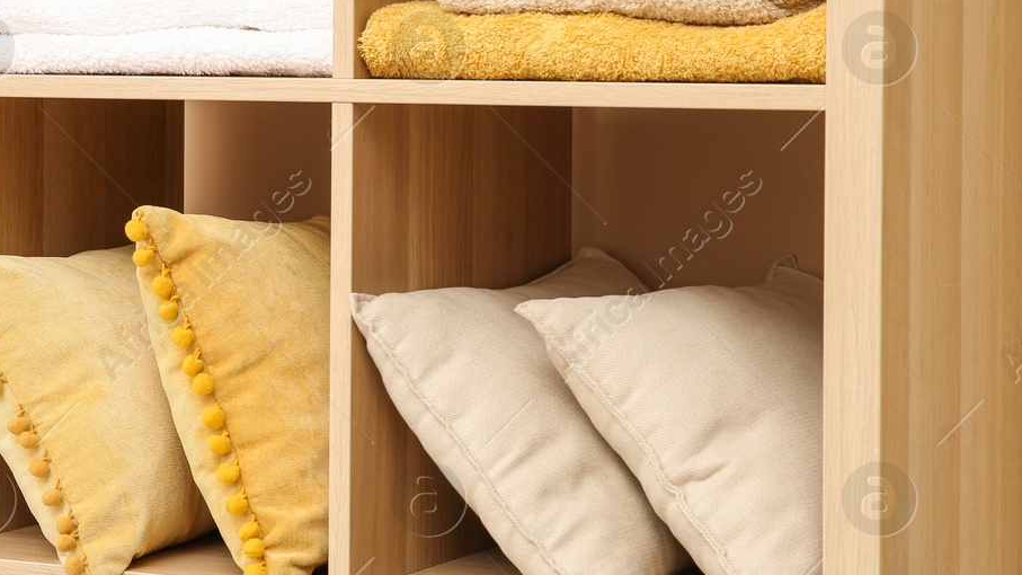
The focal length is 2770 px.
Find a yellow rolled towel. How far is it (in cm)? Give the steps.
Location: (588, 46)
Endpoints: (362, 43), (823, 54)
Apparent span = √((823 - 362)² + (54 - 43)²) = 461 px
Real span ≈ 32.8 cm
Depth = focal length × real span / apparent span = 2770 × 32.8 / 461 = 197.1 cm
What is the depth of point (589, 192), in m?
2.446
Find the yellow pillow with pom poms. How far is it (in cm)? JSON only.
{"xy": [248, 377], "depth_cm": 210.2}
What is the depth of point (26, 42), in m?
2.186
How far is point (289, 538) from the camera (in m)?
2.079
